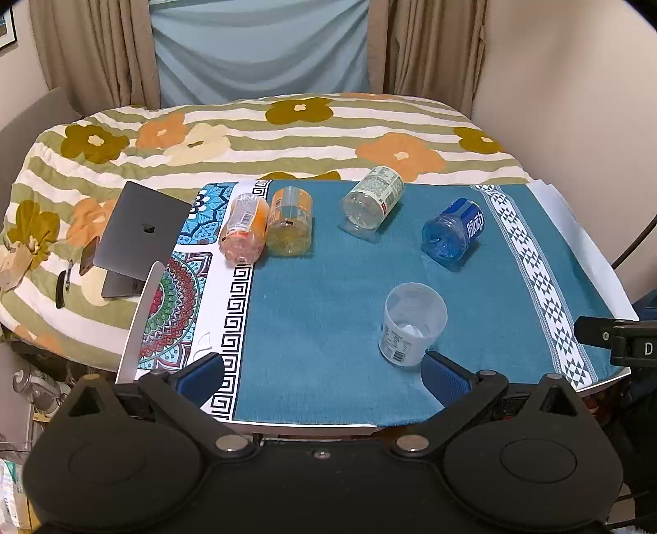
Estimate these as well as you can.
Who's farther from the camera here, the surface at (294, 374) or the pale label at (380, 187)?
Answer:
Between the surface at (294, 374) and the pale label at (380, 187), the more distant from the lens is the pale label at (380, 187).
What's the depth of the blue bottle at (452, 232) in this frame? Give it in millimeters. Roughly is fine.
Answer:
Seen from the camera, the blue bottle at (452, 232) lies at a depth of 358 millimeters.
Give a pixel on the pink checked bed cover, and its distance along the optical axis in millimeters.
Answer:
I don't see any pink checked bed cover in this image.
